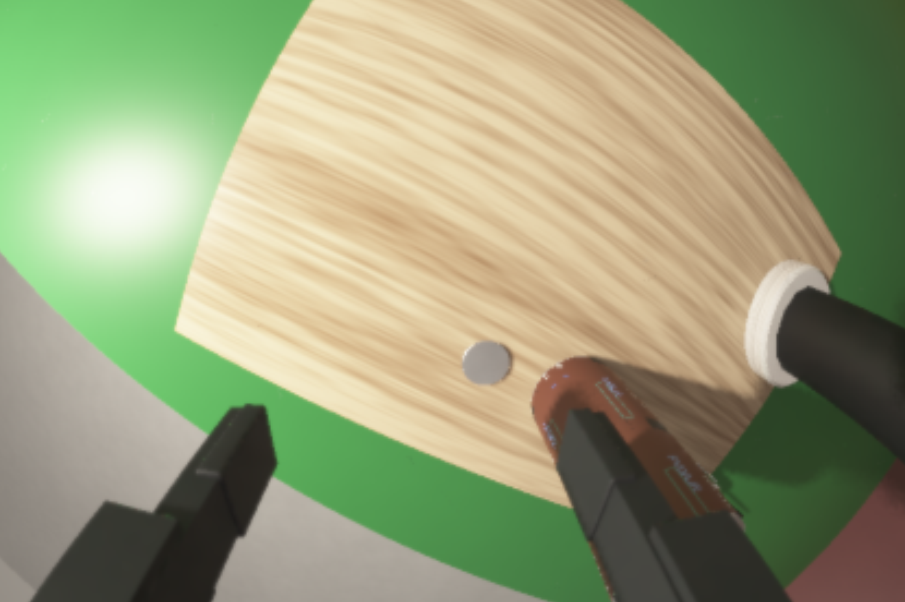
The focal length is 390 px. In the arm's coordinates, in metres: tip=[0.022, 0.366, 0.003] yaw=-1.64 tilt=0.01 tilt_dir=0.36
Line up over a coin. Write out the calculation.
Coin: pixel (485, 363)
Going straight down, the gripper lands at: (419, 326)
Offset right in the picture ≈ 0.035 m
Offset up in the picture ≈ -0.020 m
Picture right, in the arm's axes = (cos(yaw), sin(yaw)) = (cos(-1.64), sin(-1.64)) = (-0.069, -0.998)
Picture up, in the arm's axes = (-sin(yaw), cos(yaw)) = (0.998, -0.069)
Move = offset right × picture right + offset up × picture up = 0.035 × (-0.069, -0.998) + (-0.020) × (0.998, -0.069) = (-0.022, -0.034) m
New position = tip + move = (0.022, 0.366) + (-0.022, -0.034) = (0.000, 0.332) m
Distance to move = √((-0.022)² + (-0.034)²) = 0.040 m
Lined up before the move (within 0.02 m)? 0.040 ≥ 0.02, so no
